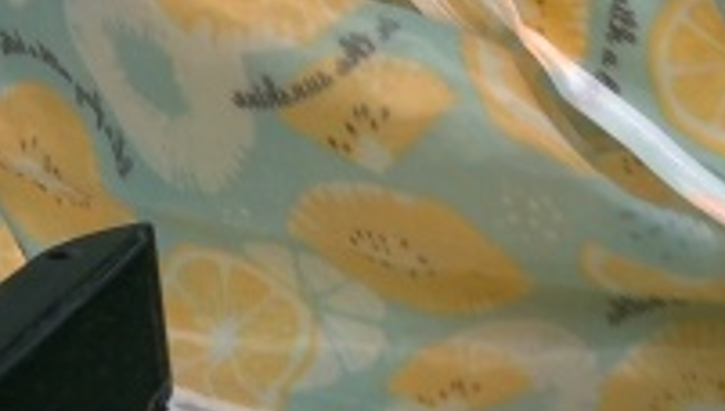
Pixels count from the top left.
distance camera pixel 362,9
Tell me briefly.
I'd say 137 mm.
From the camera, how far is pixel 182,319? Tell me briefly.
About 189 mm.
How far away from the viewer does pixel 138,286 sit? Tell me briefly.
It's 85 mm away.
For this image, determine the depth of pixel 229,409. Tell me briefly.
Roughly 193 mm from the viewpoint.
